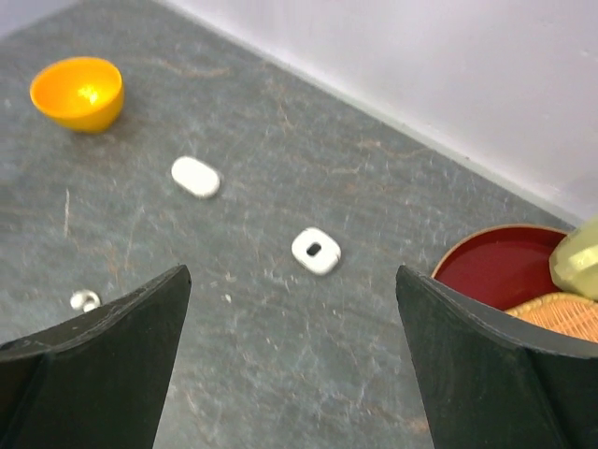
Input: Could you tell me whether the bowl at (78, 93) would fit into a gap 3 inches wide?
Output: nope
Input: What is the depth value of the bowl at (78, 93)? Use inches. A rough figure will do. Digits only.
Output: 20
